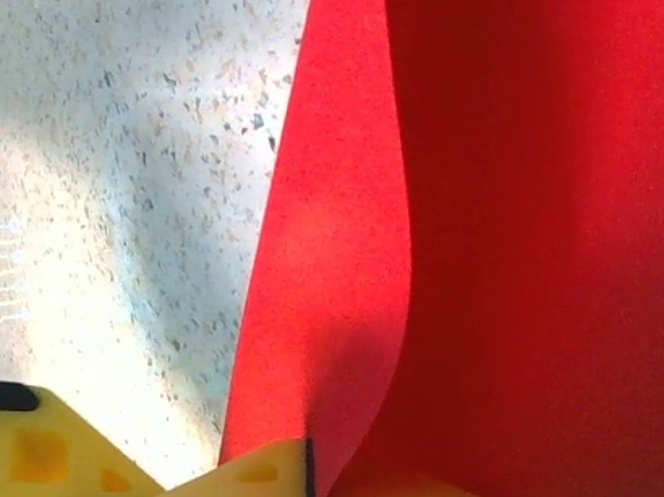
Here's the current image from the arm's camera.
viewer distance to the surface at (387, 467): 8 centimetres
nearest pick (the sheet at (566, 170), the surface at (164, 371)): the sheet at (566, 170)
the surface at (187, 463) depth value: 17 centimetres
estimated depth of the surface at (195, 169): 14 centimetres
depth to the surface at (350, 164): 8 centimetres
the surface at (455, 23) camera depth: 7 centimetres
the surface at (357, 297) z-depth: 9 centimetres
